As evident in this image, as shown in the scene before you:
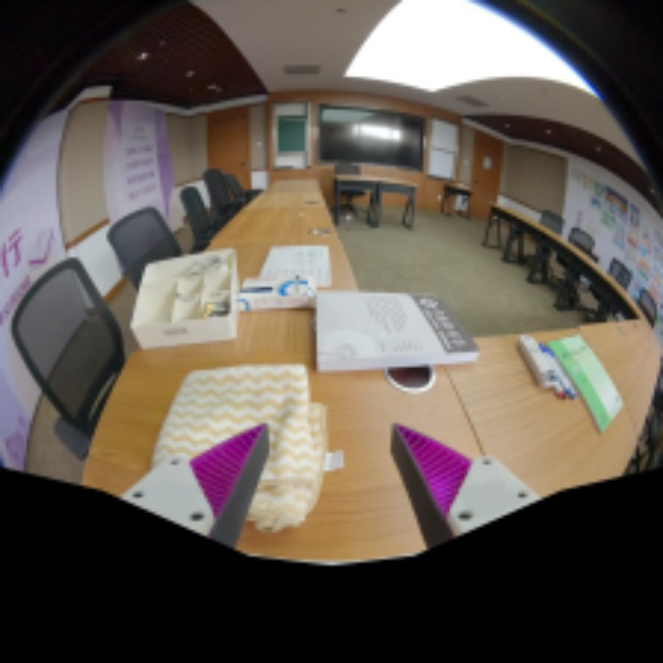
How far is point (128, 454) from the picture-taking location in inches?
9.66

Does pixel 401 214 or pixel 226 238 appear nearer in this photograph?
pixel 226 238

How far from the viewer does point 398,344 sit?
0.415 meters

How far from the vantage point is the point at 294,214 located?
3.953 ft

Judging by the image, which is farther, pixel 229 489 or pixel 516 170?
pixel 516 170

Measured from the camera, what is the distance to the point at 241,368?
0.306m

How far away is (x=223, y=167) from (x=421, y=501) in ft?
19.852

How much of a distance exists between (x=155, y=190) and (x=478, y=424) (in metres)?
4.495

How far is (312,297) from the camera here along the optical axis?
53.0 cm

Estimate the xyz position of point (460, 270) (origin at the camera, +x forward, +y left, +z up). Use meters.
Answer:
(2.639, -1.458, 0.679)

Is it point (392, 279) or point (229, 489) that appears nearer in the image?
point (229, 489)

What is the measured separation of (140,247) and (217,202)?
1302 mm

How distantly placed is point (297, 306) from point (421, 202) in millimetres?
5945

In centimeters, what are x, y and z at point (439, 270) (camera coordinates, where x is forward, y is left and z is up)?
(258.1, -116.1, 64.5)

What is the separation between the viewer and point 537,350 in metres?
0.408

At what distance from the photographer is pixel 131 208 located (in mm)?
2328

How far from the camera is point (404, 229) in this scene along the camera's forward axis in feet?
12.377

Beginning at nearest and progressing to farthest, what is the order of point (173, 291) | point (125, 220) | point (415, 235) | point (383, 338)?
point (383, 338) < point (173, 291) < point (125, 220) < point (415, 235)

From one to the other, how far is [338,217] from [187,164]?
349.3 centimetres

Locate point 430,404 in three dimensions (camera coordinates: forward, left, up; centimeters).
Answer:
(35.1, -14.5, -10.8)

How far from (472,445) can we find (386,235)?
3530mm

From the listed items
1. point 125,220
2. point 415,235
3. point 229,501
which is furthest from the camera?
point 415,235

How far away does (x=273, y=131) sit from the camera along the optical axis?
13.103ft
